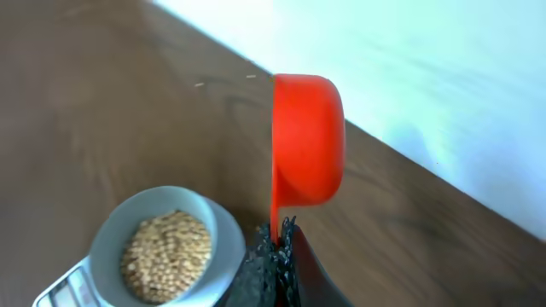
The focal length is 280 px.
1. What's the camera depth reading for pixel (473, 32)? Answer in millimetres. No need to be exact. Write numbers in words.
Two hundred forty-six millimetres.
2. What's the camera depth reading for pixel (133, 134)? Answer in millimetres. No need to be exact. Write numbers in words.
Four hundred sixty-two millimetres.
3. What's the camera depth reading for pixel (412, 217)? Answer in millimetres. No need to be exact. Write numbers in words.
Three hundred forty-three millimetres.
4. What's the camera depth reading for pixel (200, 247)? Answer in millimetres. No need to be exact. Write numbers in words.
Two hundred eighty-nine millimetres.
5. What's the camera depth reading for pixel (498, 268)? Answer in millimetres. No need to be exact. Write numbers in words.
Three hundred two millimetres.
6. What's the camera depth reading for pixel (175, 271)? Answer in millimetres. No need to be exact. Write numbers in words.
Two hundred seventy-six millimetres.
